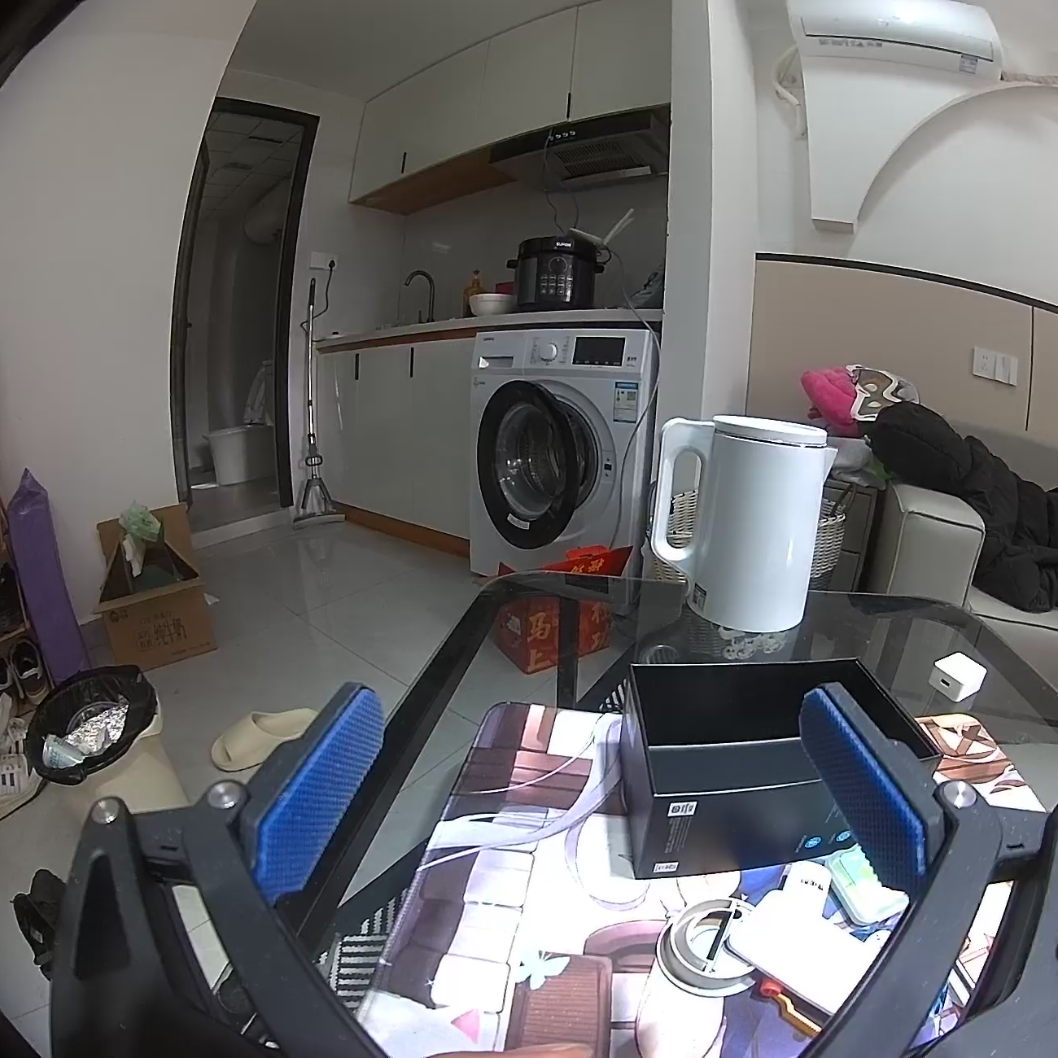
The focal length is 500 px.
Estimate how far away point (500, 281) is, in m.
2.024
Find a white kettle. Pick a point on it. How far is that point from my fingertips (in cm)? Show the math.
Where the fingertips would meet: at (591, 671), depth: about 13.1 cm
White kettle: at (747, 560), depth: about 50.6 cm
Ahead = object depth - fingertip depth = 50.6 - 13.1 = 37.5 cm
Right of the fingertips: about 16.2 cm
Down from the fingertips: about -1.5 cm
Straight-line distance = sqrt(ahead^2 + right^2 + down^2) = sqrt(37.5^2 + 16.2^2 + (-1.5)^2) = 40.9 cm
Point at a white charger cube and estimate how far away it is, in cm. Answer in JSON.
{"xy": [955, 674], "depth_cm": 38.4}
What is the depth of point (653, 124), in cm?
121.8
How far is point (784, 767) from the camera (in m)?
0.305
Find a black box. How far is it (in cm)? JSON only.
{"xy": [724, 736], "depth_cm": 32.9}
